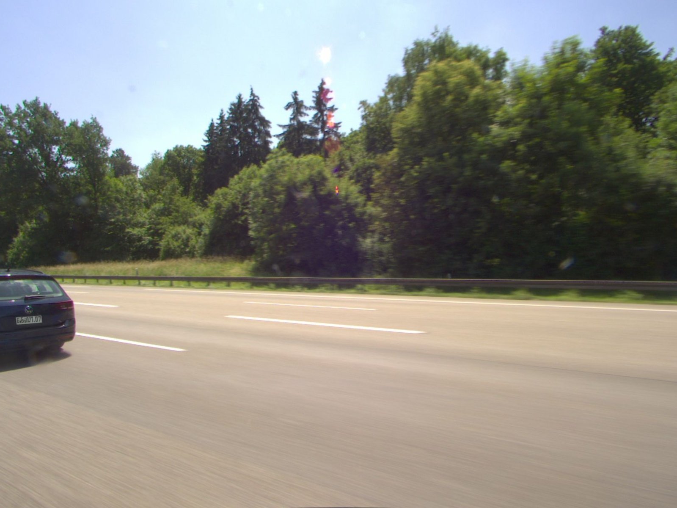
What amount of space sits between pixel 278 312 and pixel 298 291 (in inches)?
391

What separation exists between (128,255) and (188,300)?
4396 cm

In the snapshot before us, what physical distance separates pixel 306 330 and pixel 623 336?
6728 millimetres

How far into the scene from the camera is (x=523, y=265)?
21880mm

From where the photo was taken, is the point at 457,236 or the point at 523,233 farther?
the point at 457,236

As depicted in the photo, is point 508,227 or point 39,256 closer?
point 508,227

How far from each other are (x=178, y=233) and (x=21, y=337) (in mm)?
46533

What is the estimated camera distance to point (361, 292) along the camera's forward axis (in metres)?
21.0

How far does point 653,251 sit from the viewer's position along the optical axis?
1931cm

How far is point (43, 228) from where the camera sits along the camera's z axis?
2409 inches

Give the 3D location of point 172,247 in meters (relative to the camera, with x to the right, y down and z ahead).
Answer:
(-18.99, -0.69, 47.73)

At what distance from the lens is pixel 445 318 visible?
11583 mm

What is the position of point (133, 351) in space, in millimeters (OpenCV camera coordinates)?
(-3596, 1641, 7266)

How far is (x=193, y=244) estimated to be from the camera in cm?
4791

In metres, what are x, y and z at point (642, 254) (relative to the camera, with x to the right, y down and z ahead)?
(14.13, 0.03, 19.28)

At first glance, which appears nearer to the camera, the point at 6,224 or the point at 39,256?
the point at 39,256

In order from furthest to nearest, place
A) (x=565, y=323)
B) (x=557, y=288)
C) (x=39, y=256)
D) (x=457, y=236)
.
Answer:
(x=39, y=256) → (x=457, y=236) → (x=557, y=288) → (x=565, y=323)

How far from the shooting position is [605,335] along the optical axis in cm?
872

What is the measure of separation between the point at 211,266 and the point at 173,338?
28189 millimetres

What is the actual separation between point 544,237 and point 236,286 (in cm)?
1838

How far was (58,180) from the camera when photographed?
56914 mm

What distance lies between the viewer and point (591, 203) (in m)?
19.8

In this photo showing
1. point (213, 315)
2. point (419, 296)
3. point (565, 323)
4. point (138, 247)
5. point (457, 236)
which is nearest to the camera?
point (565, 323)
